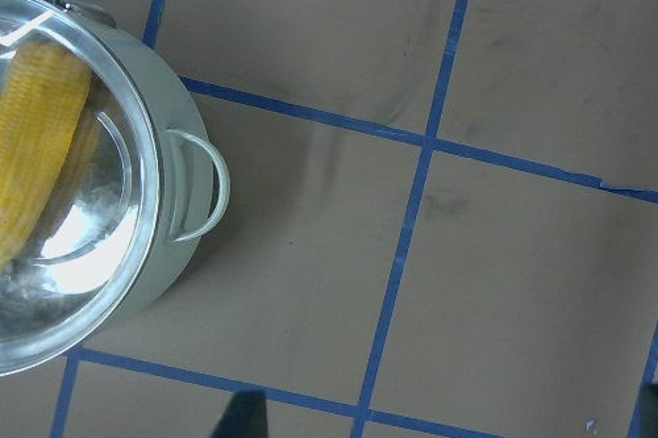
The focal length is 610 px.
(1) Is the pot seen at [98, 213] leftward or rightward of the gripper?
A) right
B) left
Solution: B) left
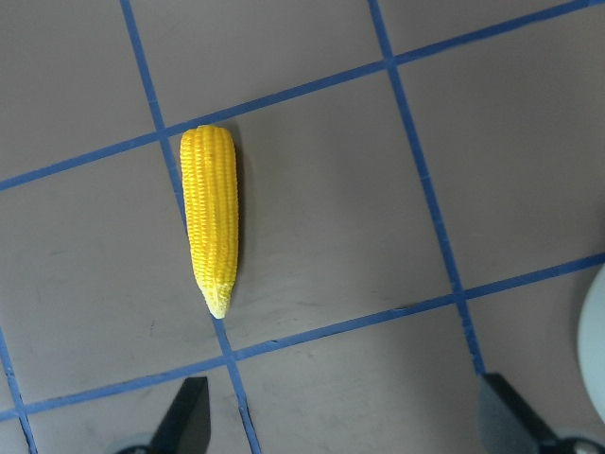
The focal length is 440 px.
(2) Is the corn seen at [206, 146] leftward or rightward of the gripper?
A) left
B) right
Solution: A) left
